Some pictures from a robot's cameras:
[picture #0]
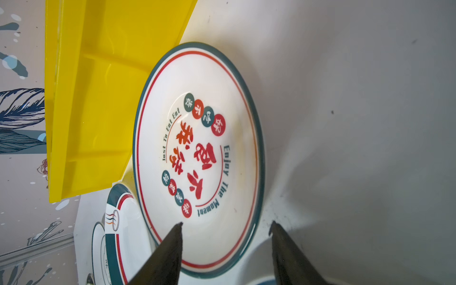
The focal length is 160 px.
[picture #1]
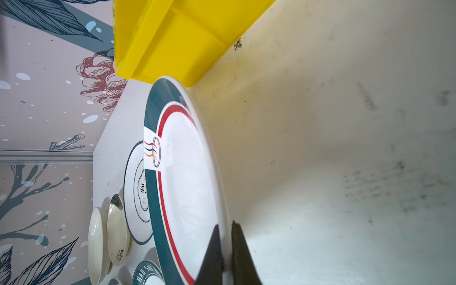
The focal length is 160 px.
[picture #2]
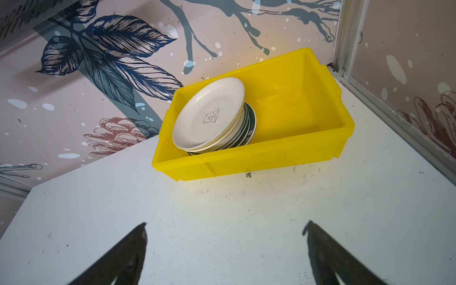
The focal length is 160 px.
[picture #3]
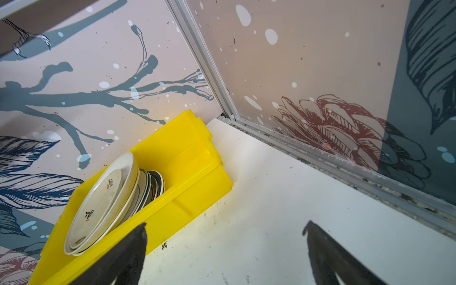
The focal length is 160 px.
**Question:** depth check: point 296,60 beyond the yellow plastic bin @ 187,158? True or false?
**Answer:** False.

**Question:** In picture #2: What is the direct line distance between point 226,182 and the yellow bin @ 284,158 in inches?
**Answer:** About 5.4 inches.

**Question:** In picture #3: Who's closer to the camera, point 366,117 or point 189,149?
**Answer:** Point 366,117.

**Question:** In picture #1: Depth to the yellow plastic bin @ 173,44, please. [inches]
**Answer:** About 7.1 inches.

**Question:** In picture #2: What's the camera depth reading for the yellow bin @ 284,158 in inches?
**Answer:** About 11.8 inches.

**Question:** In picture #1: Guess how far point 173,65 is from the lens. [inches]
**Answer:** About 8.2 inches.

